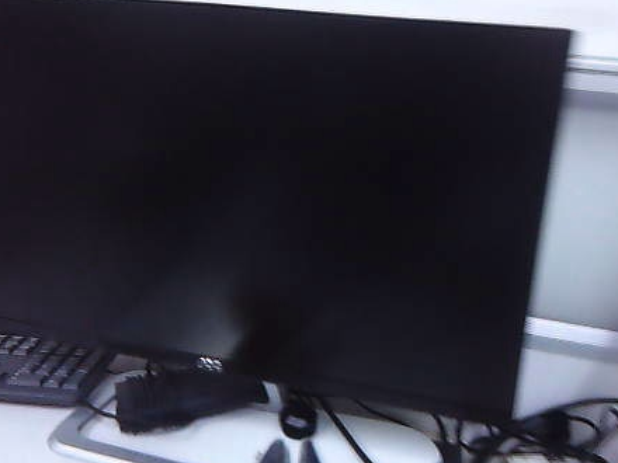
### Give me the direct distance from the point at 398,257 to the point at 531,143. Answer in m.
0.139

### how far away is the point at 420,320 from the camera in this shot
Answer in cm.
53.1

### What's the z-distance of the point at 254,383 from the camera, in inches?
26.9

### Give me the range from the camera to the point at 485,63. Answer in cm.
45.2

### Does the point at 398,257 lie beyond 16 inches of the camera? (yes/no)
yes

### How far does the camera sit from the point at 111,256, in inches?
23.6

